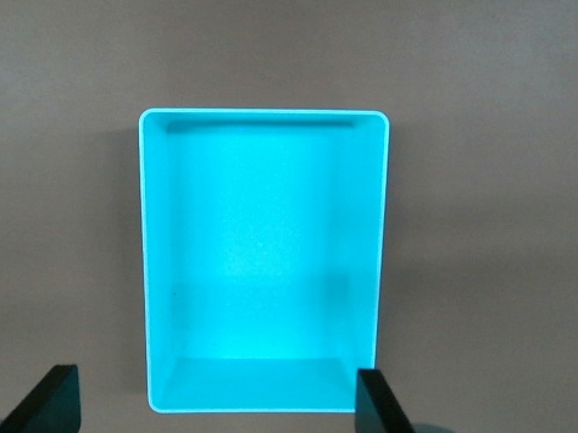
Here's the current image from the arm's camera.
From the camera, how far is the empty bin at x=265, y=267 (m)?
The depth is 0.57 meters.
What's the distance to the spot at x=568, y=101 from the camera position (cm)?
I'd say 57 centimeters.
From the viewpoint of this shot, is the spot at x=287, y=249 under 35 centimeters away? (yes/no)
no
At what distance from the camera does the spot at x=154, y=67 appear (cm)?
Depth: 52 centimeters.
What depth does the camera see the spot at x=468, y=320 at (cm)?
About 61 centimeters from the camera.
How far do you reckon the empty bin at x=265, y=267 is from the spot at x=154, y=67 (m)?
Best guess: 0.27 meters.
